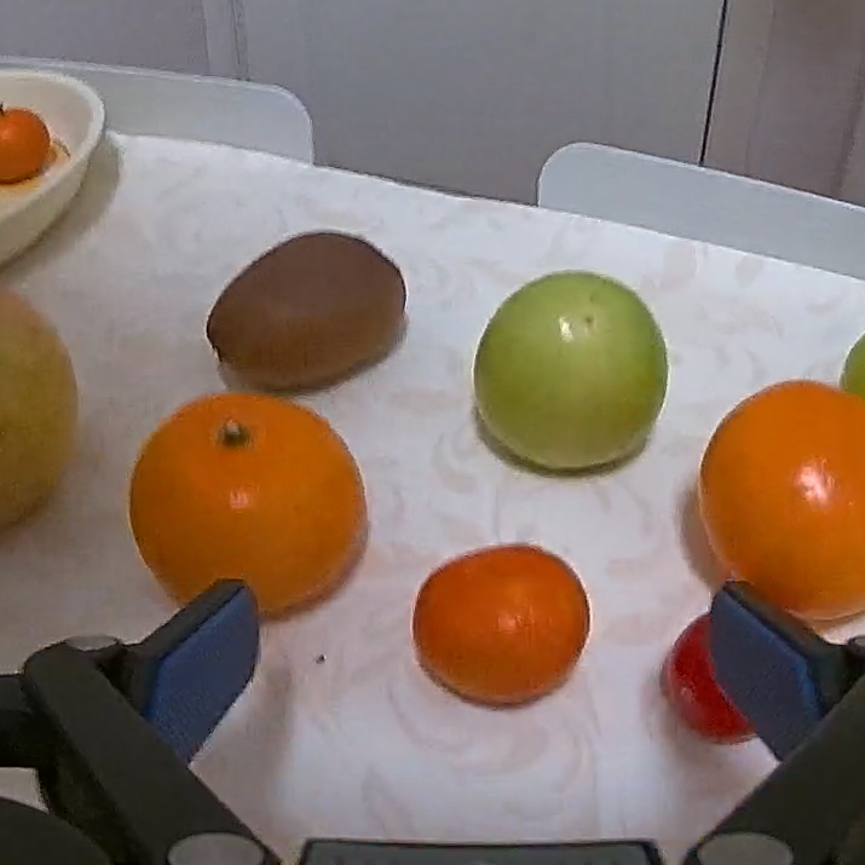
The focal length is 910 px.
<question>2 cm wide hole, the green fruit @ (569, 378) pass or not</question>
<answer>no</answer>
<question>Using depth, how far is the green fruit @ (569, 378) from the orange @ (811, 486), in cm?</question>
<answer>Roughly 7 cm.</answer>
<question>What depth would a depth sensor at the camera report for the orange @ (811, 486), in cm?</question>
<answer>It's roughly 20 cm from the lens.</answer>
